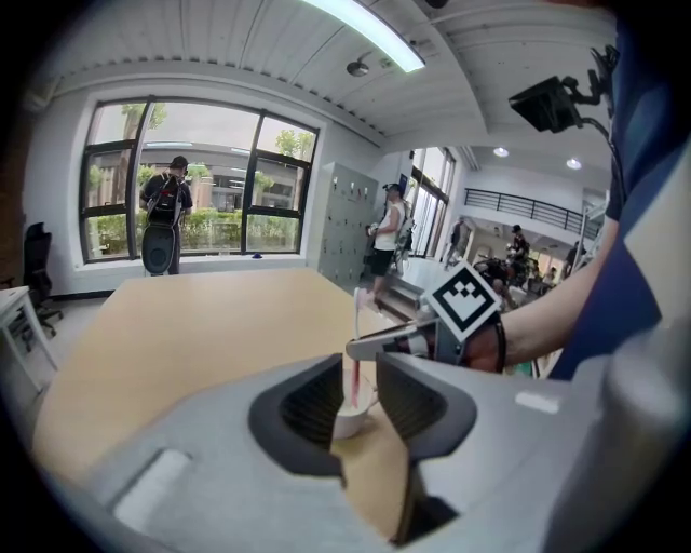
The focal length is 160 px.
- depth of pixel (x=388, y=134)
Give it in metres. Format: JSON
- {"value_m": 2.37}
- Please tell me the depth of the cup @ (x=349, y=418) as seen from the camera. Give it in metres. Format: JSON
- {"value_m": 0.17}
- Give me the depth of pixel (x=434, y=177). Give it in metres. Format: JSON
- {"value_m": 4.46}
- Roughly how far is pixel (x=434, y=177) from the cup @ (x=349, y=418) in the actual scene (metres)? Format: JSON
- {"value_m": 6.03}
- Depth comparison between pixel (x=288, y=302) and pixel (x=224, y=193): which is farther? Format: JSON
- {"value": "pixel (x=224, y=193)"}
- depth check: pixel (x=342, y=151) beyond pixel (x=270, y=273)? Format: JSON
- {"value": true}
